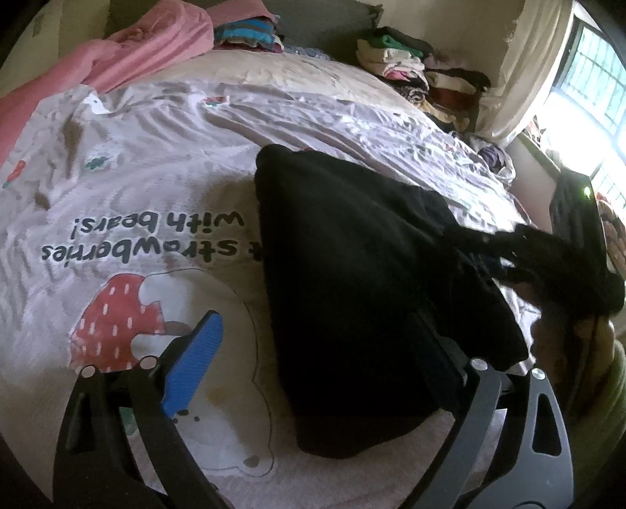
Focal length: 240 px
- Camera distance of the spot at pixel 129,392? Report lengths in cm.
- Approx. 4.9 centimetres.
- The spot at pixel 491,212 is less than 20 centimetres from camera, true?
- No.
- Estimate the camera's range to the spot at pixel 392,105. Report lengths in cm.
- Approx. 74.7 centimetres.
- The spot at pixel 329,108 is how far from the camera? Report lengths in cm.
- Approx. 45.3 centimetres.
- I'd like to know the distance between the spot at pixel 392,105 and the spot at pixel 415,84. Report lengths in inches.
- Approx. 31.5 inches.
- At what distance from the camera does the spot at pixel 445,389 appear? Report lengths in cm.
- Approx. 6.5 centimetres.
